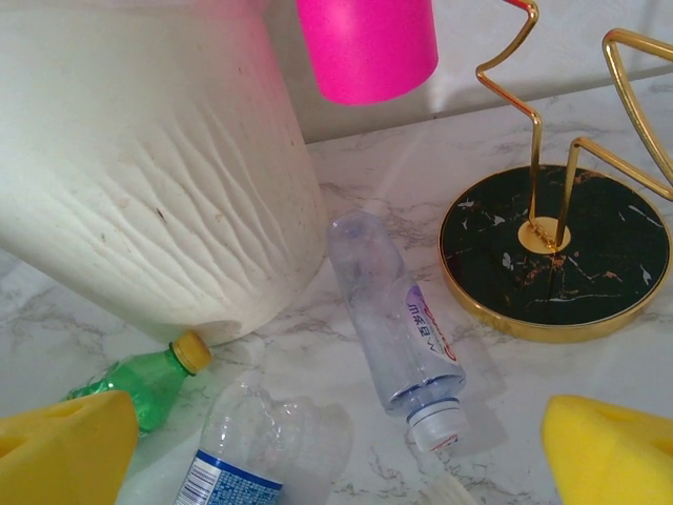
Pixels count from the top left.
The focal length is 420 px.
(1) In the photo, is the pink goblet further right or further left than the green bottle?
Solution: right
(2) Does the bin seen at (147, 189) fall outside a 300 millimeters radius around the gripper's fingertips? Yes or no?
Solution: no
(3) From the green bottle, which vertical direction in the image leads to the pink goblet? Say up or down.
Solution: up
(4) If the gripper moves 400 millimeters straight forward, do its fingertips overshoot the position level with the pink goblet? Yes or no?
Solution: yes
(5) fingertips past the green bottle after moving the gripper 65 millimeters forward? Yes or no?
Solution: no
